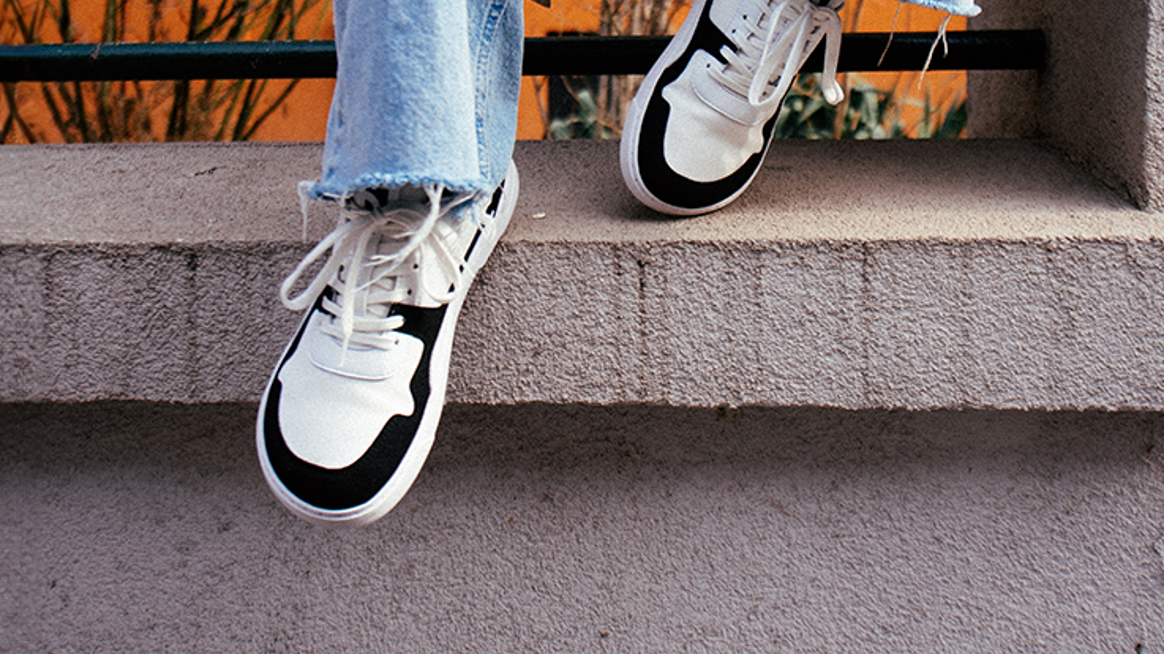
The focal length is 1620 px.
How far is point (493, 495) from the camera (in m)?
1.094
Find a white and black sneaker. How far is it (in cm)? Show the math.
Position in the image: (371, 348)
Endpoints: (305, 514), (438, 191)
Size in the image = sqrt((438 - 305)^2 + (514 - 191)^2) = 349 px
Actual size ≈ 20.4 cm
Distance = focal length * actual size / size in the image = 1620 * 20.4 / 349 = 94.7 cm
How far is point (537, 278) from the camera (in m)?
1.027
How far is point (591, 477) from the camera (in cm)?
109.2
